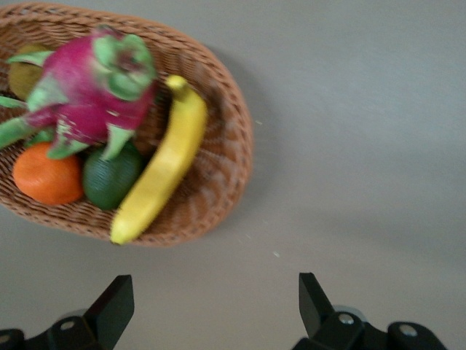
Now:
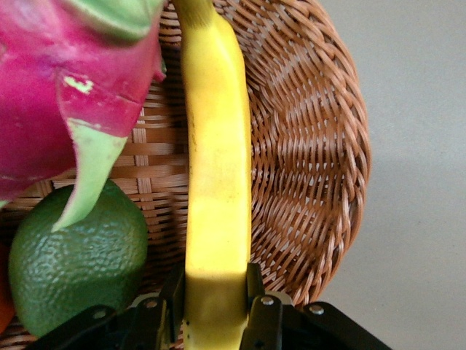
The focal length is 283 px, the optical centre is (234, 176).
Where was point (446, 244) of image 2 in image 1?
[360, 217]
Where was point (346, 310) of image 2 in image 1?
[277, 244]
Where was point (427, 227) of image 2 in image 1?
[345, 202]
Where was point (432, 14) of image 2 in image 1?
[361, 53]
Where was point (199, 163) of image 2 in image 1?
[170, 139]
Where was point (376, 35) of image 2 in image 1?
[314, 66]
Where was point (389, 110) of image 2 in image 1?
[321, 117]
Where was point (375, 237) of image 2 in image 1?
[302, 201]
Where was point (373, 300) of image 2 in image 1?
[297, 242]
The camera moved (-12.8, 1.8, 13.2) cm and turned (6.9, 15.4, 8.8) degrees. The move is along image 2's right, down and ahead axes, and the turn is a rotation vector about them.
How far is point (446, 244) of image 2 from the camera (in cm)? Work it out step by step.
In image 1: (360, 217)
Lens distortion: small
Without the rotation = (360, 217) rotated by (-6.9, -15.4, -8.8) degrees = (285, 235)
Parallax in x = 285 − 446 = -161 px
Pixels from centre = 285 − 234 = 51 px
Depth = (focal length × move right − pixels from centre × move ahead) ÷ parallax = (283 × (-12.8) − 51 × 13.2) ÷ (-161) = (-3622.4 − 673.2) ÷ (-161) = -4295.6 ÷ (-161) = 26.7 cm
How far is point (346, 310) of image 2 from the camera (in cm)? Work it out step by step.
In image 1: (277, 244)
Lens distortion: small
Without the rotation = (277, 244) rotated by (-6.9, -15.4, -8.8) degrees = (214, 279)
Parallax in x = 214 − 346 = -132 px
Pixels from centre = 214 − 234 = -20 px
Depth = (focal length × move right − pixels from centre × move ahead) ÷ parallax = (283 × (-12.8) − (-20) × 13.2) ÷ (-132) = (-3622.4 − (-264)) ÷ (-132) = -3358.4 ÷ (-132) = 25.4 cm
